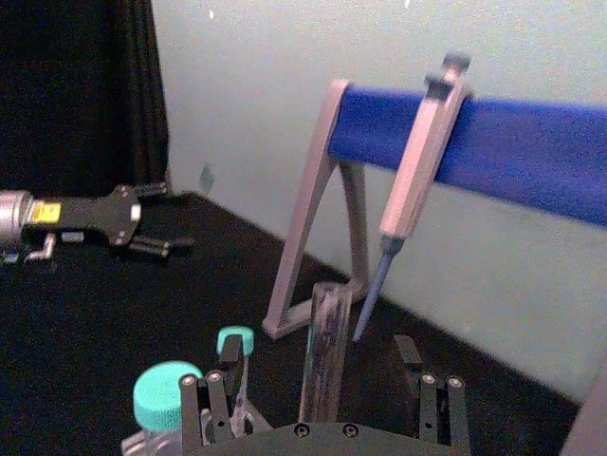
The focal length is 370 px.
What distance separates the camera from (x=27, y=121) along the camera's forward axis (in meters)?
0.84

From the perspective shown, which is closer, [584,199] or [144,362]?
[584,199]

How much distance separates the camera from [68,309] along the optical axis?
17.96 inches

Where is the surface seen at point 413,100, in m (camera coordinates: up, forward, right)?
(0.106, 0.309, 0.094)

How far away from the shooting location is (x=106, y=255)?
1.943ft

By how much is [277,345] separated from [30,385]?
0.24 meters

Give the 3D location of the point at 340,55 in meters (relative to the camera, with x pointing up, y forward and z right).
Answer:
(0.232, 0.500, 0.052)

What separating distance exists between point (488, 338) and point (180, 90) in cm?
81.2

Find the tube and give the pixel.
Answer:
[324, 343]

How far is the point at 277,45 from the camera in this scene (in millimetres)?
589

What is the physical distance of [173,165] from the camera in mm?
1001

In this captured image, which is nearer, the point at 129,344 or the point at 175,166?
the point at 129,344

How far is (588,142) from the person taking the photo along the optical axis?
22.1 centimetres

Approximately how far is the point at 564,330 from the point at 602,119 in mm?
231

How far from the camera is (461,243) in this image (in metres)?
0.42

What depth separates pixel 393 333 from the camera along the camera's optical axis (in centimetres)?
44.4

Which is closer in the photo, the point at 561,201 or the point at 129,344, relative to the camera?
the point at 561,201

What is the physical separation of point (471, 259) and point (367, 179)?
0.561 feet
